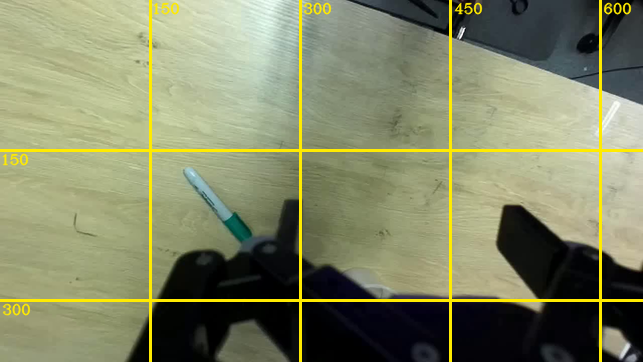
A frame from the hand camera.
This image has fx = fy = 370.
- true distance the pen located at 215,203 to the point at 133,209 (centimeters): 11.2
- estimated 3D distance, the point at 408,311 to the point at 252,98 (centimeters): 43.7
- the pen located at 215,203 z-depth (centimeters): 50.8
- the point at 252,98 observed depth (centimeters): 48.8
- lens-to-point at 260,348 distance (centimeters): 58.6
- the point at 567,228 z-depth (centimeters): 60.7
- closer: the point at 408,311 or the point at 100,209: point at 408,311
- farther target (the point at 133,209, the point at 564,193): point at 564,193
